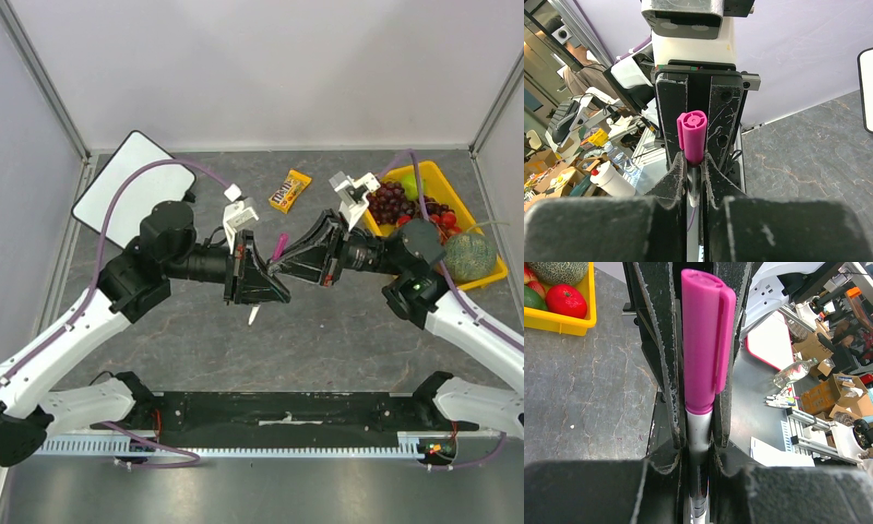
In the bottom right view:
Operator: closer to camera: the marker barrel located at [698, 426] or the pink cap located at [701, 338]?
Robot: The pink cap.
Operator: Now determine: the spot at pixel [758, 288] or the spot at pixel [683, 438], which is farther from the camera?
Robot: The spot at pixel [758, 288].
Operator: What depth does the camera see the spot at pixel [530, 403] at (centimeters)?
Robot: Roughly 38.0 cm.
Operator: Of the spot at pixel [699, 393] and the spot at pixel [856, 331], which one is farther from the camera?
Robot: The spot at pixel [856, 331].
Operator: camera to the spot at pixel [672, 331] distance pls
I need it in centimeters.
Robot: Roughly 8.2 cm.
Operator: Depth to the spot at pixel [852, 405], please. I need it in centimeters.
Robot: Roughly 250.4 cm.
